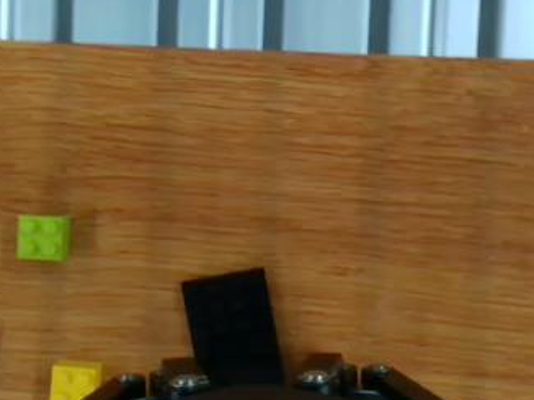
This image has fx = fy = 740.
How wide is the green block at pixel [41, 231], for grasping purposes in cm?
1.8cm.
